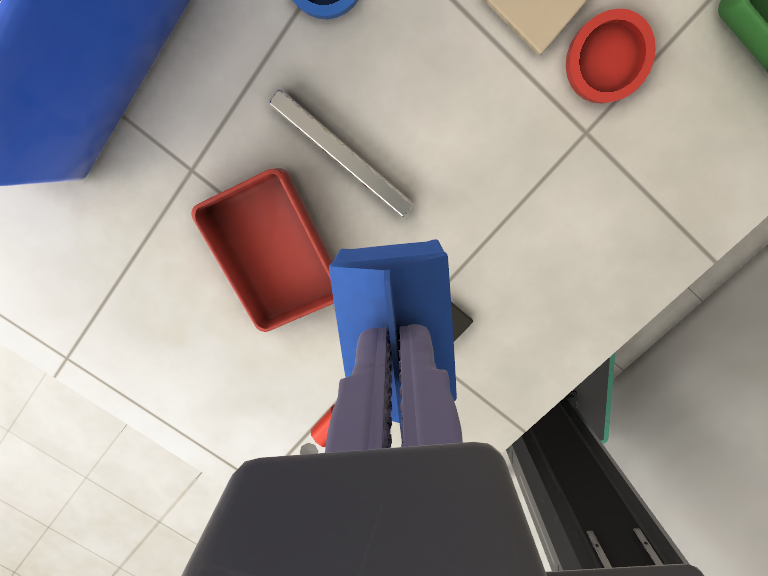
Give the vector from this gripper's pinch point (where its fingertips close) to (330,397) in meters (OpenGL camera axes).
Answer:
(-0.062, -0.095, -0.284)

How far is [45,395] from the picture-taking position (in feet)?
4.559

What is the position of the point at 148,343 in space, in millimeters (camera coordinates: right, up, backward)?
(-245, -58, -436)

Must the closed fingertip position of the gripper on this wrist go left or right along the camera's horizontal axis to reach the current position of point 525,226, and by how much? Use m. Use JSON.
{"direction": "right", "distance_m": 0.128}

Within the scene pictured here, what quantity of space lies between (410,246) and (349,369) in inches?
2.39

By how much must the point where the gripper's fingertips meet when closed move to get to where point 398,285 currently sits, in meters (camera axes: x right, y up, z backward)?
(0.001, 0.024, 0.007)

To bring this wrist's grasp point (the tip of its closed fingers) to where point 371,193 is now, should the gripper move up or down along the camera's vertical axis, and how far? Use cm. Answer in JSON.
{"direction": "up", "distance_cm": 11.0}

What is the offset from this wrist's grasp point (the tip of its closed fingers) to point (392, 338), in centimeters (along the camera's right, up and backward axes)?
(-0.2, 0.5, 1.7)

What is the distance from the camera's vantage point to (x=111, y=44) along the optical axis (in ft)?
0.981

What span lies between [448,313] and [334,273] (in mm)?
50

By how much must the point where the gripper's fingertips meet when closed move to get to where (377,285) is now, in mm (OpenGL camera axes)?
(-7, 24, 6)

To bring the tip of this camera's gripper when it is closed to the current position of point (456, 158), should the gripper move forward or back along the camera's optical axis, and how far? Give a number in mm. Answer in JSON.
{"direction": "forward", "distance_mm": 208}

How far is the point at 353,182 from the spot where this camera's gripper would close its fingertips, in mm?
249

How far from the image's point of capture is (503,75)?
0.354m

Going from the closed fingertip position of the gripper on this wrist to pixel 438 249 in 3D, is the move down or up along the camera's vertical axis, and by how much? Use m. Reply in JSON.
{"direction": "up", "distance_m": 0.039}

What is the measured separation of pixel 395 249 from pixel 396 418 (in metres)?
0.073

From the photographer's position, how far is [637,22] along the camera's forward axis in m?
0.332

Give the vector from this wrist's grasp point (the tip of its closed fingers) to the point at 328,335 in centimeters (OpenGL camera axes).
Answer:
(-6.1, -2.6, -26.2)

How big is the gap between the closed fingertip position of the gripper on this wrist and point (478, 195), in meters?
0.256

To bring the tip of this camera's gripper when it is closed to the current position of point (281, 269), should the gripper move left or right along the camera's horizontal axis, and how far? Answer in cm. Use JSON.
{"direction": "left", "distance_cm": 10.4}
